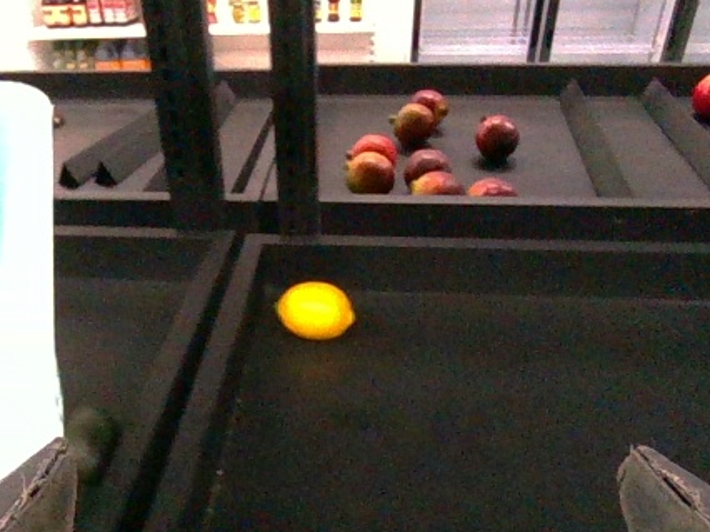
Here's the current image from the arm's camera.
Planning a pinch grasp: is the lemon at (314, 311) narrower than the 0.15 m finger gap? -> yes
What's the distance from my viewpoint to the lemon at (314, 311)? -> approximately 0.774 m
